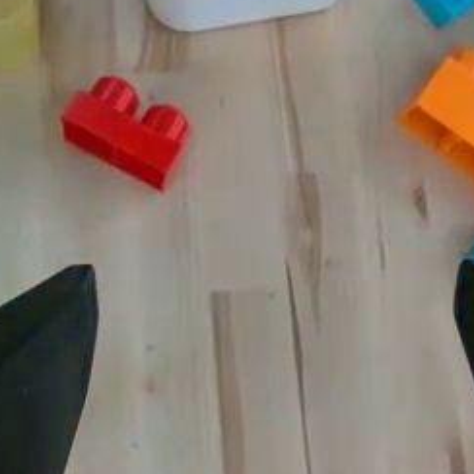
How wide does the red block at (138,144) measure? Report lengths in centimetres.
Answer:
About 6.2 centimetres, judging by the image.
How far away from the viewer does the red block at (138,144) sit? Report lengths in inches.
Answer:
12.8 inches from the camera.
